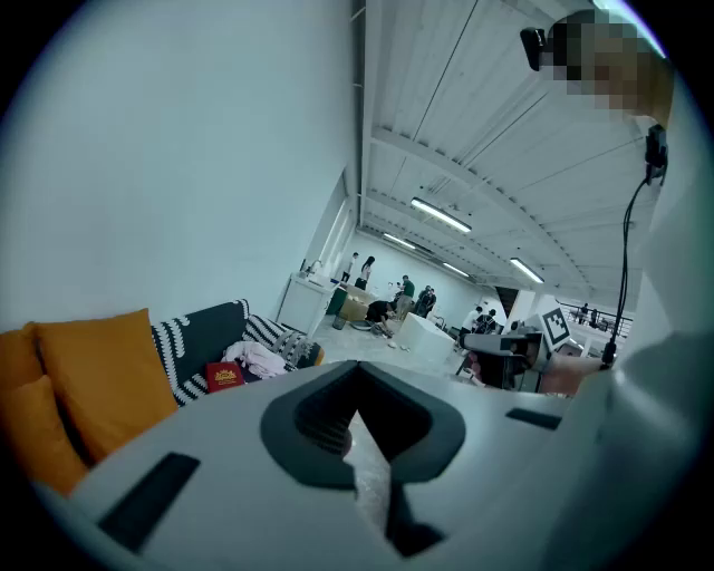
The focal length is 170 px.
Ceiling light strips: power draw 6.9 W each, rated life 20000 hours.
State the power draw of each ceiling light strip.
6.9 W

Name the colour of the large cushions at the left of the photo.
orange

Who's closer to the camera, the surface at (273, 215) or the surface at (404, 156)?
The surface at (273, 215)

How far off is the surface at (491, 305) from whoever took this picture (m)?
4.85 meters

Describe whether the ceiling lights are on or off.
The ceiling lights are on.

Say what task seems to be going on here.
tidying up a sofa

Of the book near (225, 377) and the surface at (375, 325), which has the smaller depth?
The book near (225, 377)

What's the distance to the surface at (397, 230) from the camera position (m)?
5.02 meters

